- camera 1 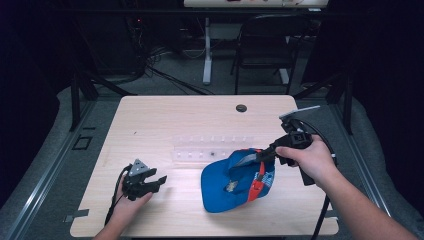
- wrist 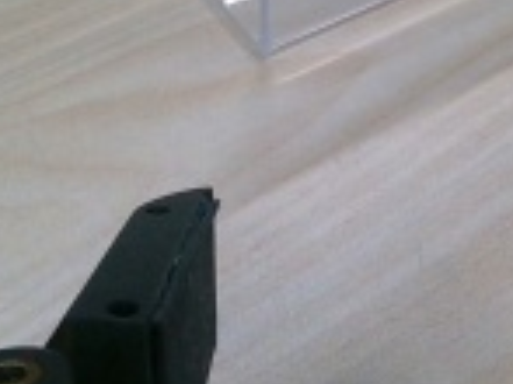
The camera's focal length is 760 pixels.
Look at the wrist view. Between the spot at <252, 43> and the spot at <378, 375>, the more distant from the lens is the spot at <252, 43>.
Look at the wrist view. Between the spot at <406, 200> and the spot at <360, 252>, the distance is 1.6 cm.
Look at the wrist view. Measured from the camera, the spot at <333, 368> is 13.2 cm away.
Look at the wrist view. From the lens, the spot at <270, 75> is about 17.3 cm away.
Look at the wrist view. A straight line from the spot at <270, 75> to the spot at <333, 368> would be 7.1 cm long.
